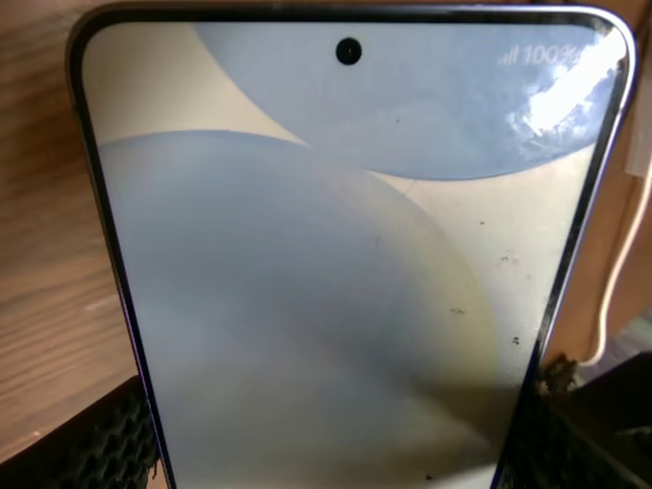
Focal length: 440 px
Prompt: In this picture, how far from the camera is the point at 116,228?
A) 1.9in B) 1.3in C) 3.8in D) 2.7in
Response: D

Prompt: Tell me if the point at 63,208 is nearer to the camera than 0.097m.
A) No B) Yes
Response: A

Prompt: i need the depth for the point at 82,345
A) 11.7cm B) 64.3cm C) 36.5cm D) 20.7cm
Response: D

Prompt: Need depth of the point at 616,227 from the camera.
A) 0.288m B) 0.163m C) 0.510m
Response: C

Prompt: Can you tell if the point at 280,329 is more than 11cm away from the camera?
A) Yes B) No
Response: B

